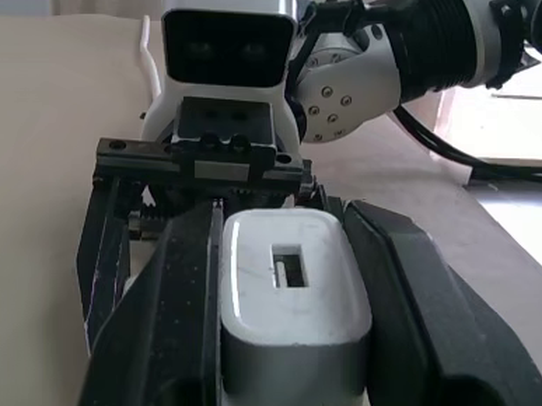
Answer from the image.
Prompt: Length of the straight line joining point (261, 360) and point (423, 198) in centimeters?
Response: 29.3

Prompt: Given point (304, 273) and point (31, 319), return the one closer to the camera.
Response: point (304, 273)

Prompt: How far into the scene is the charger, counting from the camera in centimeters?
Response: 7.9

